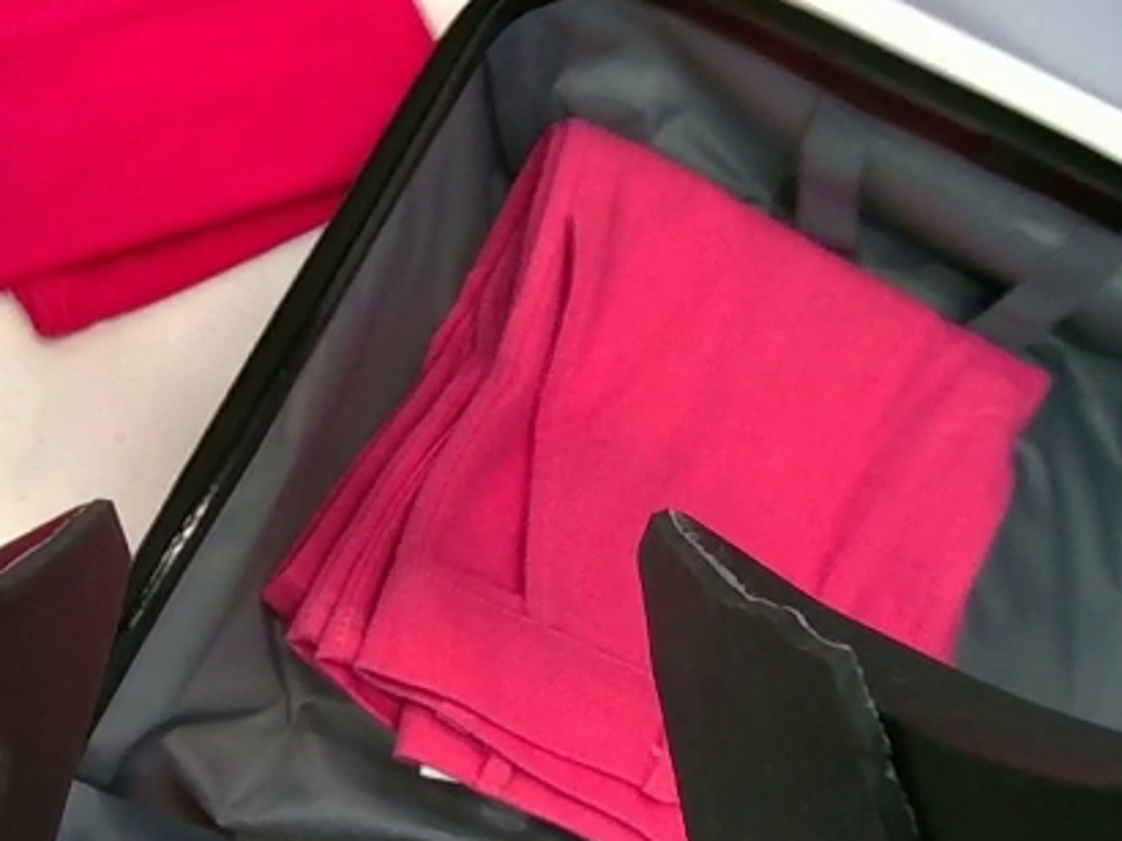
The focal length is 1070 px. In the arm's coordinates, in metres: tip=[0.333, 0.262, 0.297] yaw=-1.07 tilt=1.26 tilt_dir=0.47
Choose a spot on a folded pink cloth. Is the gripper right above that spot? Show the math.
Folded pink cloth: at (724, 430)
Where the gripper would land: (340, 718)
Error right in the image ≈ 0.141 m
Error up in the image ≈ 0.105 m
Image right, in the arm's axes = (cos(yaw), sin(yaw)) = (cos(-1.07), sin(-1.07)) = (0.480, -0.877)
Image up, in the arm's axes = (-sin(yaw), cos(yaw)) = (0.877, 0.480)
Move = error right × image right + error up × image up = 0.141 × (0.480, -0.877) + 0.105 × (0.877, 0.480) = (0.160, -0.073) m
Target = tip + move = (0.333, 0.262) + (0.160, -0.073) = (0.493, 0.189) m
Length of the move = √(0.160² + (-0.073)²) = 0.176 m
Lined up (within 0.02 m)? 0.176 ≥ 0.02, so no
